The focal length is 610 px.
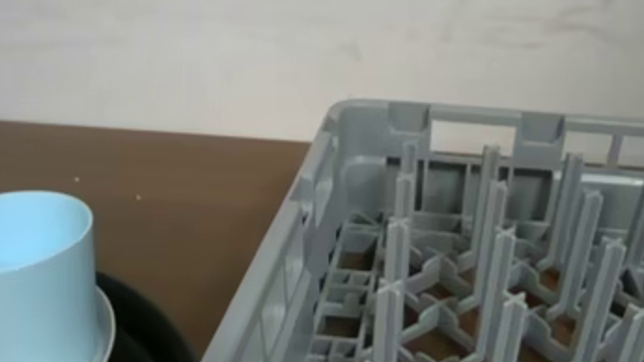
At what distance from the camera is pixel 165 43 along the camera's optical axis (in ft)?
2.06

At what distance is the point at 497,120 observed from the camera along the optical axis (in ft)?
1.40

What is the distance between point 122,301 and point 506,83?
1.326ft

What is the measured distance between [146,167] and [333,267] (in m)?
0.27

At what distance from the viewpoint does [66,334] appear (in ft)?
0.99

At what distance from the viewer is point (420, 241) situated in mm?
433

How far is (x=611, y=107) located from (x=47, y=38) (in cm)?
57.1

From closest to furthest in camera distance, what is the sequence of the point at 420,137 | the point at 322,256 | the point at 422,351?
the point at 422,351 → the point at 322,256 → the point at 420,137

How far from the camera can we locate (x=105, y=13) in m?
0.63

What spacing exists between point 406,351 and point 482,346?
4.3 centimetres

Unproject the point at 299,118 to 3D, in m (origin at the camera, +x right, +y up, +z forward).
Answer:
(-0.022, 0.064, 0.640)

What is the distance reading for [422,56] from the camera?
58.8 cm

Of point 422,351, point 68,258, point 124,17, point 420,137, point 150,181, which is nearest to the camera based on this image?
point 68,258

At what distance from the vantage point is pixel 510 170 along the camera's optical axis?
0.44 meters

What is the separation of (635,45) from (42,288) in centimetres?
52.6

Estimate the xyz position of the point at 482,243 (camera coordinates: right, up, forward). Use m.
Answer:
(0.103, -0.040, 0.379)

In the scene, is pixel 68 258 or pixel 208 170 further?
pixel 208 170

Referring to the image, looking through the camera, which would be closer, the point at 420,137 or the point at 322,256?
the point at 322,256

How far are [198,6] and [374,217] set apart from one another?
290 mm

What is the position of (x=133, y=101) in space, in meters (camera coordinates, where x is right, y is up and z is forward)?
(-0.198, 0.083, 0.664)

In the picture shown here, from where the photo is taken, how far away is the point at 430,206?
46.3cm

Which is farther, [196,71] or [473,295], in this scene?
[196,71]

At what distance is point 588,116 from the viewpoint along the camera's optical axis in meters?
0.42
